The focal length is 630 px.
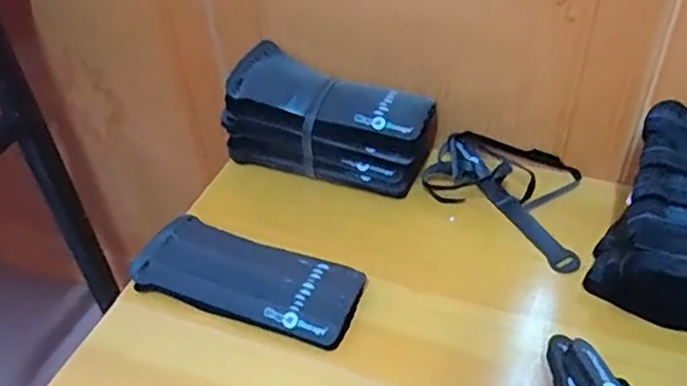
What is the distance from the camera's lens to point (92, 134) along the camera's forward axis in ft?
2.97

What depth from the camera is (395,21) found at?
63.8 cm

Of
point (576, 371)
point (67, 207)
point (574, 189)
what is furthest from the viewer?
point (67, 207)

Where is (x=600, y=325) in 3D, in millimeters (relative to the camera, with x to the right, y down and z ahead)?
(217, 112, 533)

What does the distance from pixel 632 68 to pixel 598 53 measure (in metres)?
0.03

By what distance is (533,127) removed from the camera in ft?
2.14

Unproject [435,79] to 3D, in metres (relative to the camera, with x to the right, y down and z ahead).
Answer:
(0.096, -0.119, 0.662)

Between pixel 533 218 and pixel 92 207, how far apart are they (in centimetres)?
67.3

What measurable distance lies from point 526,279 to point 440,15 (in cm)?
26.5

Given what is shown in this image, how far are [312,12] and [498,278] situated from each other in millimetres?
329

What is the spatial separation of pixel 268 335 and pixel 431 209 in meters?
0.21

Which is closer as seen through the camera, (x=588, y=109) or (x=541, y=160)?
(x=588, y=109)

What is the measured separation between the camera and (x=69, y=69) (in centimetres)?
86.3

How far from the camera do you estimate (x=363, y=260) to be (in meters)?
0.62

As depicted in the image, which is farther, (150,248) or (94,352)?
(150,248)

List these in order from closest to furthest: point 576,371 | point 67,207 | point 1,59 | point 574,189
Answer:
point 576,371 → point 574,189 → point 1,59 → point 67,207

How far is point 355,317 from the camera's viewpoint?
0.53 metres

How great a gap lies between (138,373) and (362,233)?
0.25 meters

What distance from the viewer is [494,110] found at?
0.66 meters

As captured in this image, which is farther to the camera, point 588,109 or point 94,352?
point 588,109

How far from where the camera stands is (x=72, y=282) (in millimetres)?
1253

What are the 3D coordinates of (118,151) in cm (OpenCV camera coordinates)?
(-32.1, -5.9, 90.1)

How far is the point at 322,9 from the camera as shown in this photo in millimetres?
656
